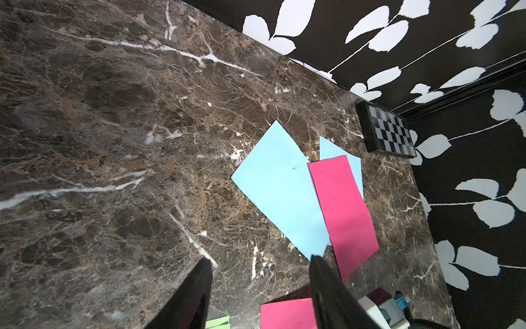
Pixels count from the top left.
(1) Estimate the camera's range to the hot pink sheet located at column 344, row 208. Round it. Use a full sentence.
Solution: Seen from the camera, the hot pink sheet located at column 344, row 208 lies at a depth of 15 inches.
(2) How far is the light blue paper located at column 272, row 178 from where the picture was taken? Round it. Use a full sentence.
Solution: The range from the camera to the light blue paper located at column 272, row 178 is 12 inches.
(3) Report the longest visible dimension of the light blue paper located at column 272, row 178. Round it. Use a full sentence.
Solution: In real life, the light blue paper located at column 272, row 178 is about 8 inches long.
